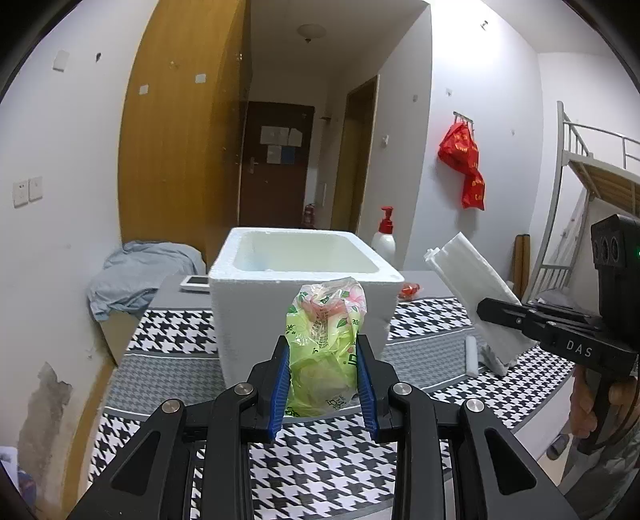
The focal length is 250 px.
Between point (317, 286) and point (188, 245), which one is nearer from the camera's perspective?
point (317, 286)

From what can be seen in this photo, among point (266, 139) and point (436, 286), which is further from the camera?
point (266, 139)

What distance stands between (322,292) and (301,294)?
12mm

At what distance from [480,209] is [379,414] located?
1.89m

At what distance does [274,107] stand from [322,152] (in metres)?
1.07

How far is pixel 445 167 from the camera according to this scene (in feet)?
4.47

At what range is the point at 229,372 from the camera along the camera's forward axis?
0.23 meters

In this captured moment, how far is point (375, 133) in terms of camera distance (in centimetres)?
186.8

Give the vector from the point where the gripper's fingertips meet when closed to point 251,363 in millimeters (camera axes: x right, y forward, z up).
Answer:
(-70, 97, -50)

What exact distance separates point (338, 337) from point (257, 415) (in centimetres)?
5.4

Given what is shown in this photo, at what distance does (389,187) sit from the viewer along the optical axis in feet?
5.70

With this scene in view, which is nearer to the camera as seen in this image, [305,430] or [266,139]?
[305,430]

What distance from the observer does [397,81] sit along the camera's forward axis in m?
1.43

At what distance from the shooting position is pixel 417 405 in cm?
6.8

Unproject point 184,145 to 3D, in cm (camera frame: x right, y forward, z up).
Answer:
(-75.3, 105.0, 72.6)

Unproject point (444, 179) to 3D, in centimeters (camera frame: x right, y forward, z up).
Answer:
(81.2, 140.0, 65.6)

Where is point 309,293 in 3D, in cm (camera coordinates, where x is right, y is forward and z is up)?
(-0.7, 14.0, -0.8)

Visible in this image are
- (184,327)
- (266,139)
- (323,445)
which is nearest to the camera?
(323,445)

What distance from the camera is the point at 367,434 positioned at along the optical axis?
23.3 centimetres

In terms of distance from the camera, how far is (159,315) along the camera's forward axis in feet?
1.24

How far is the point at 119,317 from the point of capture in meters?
0.84

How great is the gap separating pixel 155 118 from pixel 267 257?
4.396 feet

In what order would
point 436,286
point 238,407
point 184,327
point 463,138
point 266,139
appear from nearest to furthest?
point 238,407 < point 184,327 < point 436,286 < point 463,138 < point 266,139

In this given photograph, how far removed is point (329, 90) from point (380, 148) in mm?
2226

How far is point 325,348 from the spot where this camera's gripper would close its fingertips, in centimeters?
2.6

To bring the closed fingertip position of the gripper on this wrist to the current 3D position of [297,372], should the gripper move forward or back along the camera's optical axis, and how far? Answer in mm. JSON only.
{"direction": "back", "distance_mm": 28}

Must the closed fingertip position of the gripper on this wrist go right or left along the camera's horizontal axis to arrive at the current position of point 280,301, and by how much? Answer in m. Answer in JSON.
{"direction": "left", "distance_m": 0.034}
